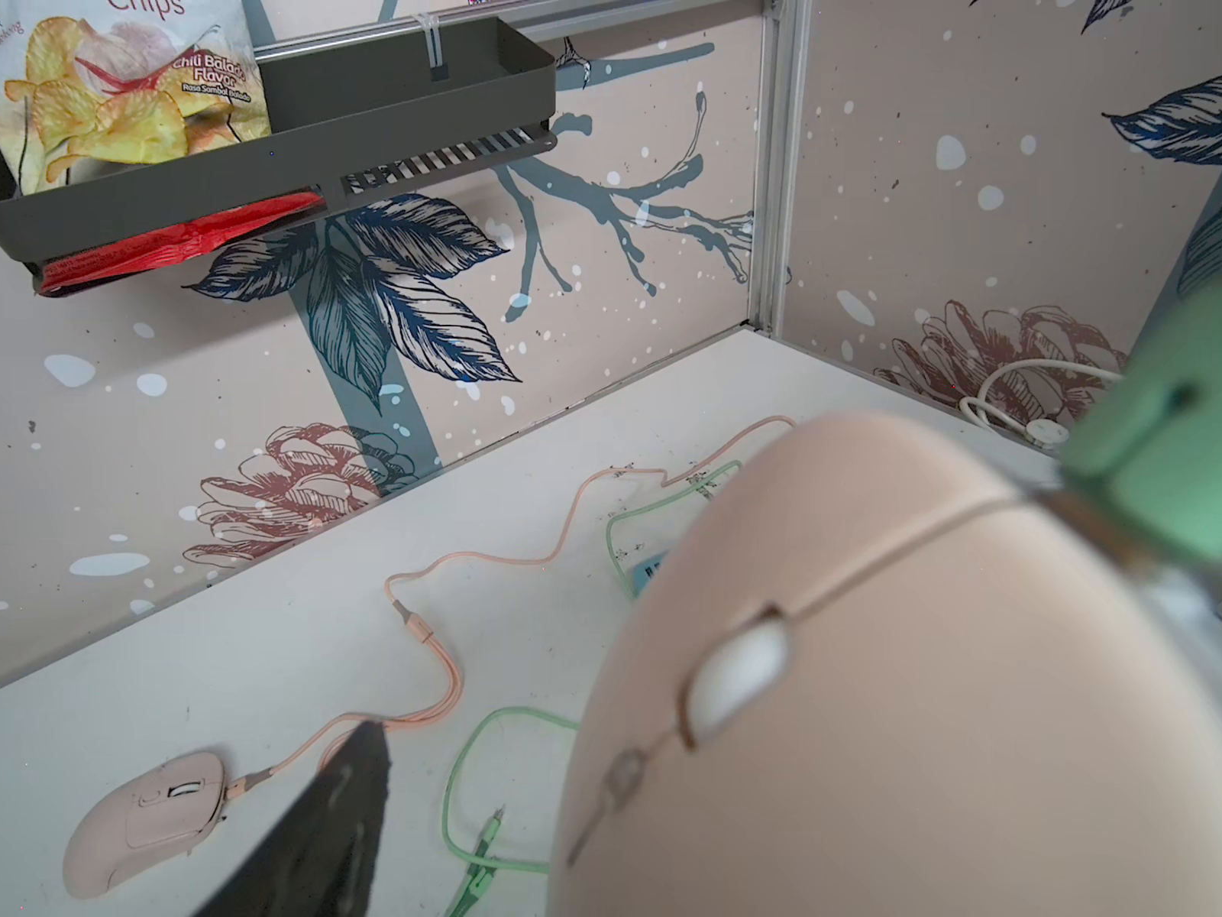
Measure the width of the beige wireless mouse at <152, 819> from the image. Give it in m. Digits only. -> 0.057
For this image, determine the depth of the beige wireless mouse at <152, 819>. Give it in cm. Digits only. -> 35.6
